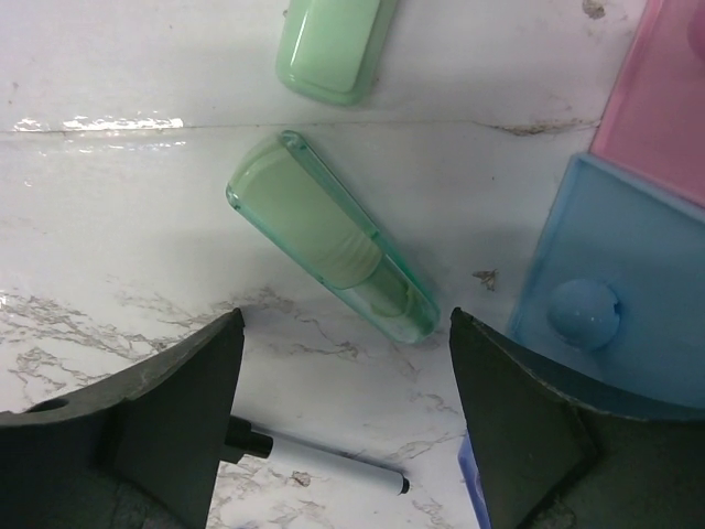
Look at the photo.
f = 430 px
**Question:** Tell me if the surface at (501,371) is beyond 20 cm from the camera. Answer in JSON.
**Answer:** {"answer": false}

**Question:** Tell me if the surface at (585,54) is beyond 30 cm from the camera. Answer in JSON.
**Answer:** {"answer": false}

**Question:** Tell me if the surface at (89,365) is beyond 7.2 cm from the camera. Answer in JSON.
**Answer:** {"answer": true}

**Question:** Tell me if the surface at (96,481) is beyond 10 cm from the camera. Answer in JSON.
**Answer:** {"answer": false}

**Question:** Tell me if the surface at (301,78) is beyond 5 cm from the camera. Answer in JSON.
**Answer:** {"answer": true}

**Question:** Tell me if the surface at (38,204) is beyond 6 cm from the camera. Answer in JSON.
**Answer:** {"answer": true}

